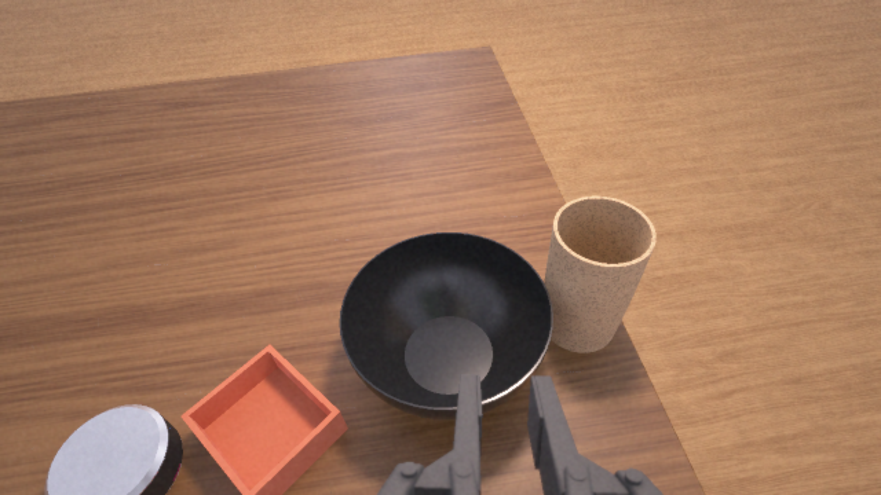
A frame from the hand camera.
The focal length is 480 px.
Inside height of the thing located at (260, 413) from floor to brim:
29 mm
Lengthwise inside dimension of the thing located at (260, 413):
85 mm
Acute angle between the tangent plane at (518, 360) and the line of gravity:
44 degrees
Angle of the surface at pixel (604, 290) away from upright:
1 degree
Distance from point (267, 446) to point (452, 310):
196 mm
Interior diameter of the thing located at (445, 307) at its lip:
167 mm
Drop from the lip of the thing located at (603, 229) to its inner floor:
122 mm
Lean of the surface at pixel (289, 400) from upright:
90 degrees
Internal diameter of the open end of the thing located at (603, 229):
70 mm
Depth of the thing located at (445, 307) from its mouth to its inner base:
71 mm
